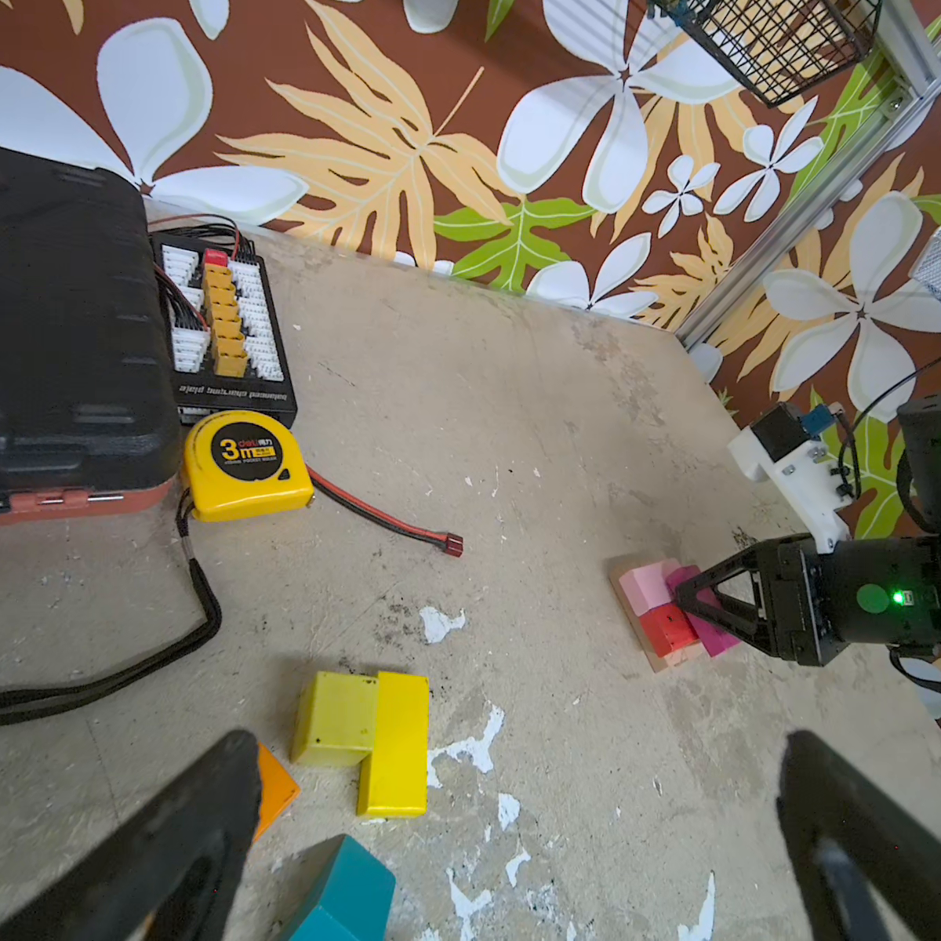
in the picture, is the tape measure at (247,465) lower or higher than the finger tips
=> Higher.
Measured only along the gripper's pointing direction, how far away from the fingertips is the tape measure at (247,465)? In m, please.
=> 0.188 m.
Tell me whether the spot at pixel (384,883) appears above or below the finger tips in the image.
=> Below.
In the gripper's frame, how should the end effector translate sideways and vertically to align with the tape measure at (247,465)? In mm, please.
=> Left: 140 mm / down: 37 mm.
